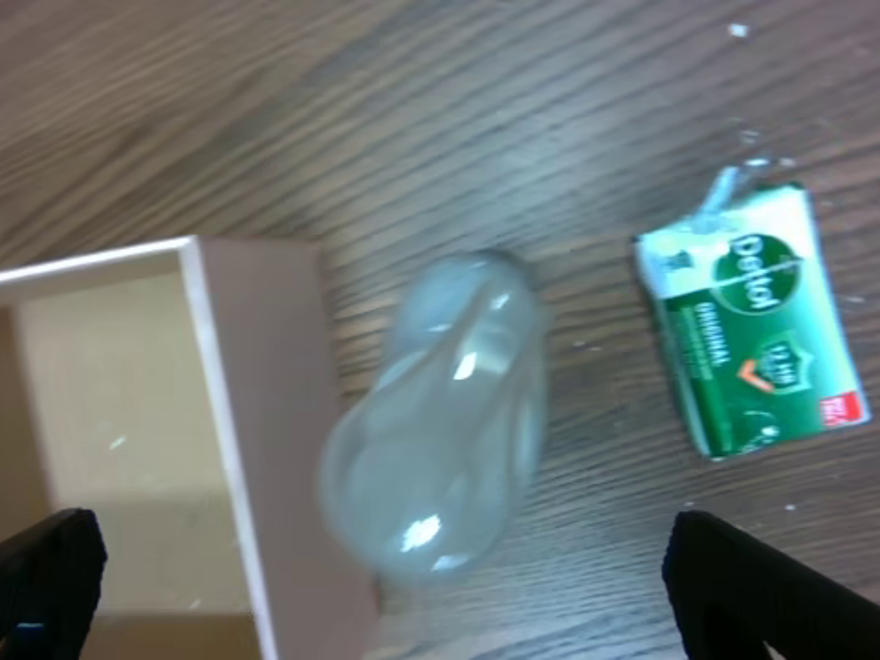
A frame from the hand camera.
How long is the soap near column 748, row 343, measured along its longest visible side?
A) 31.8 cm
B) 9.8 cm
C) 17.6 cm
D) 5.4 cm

B) 9.8 cm

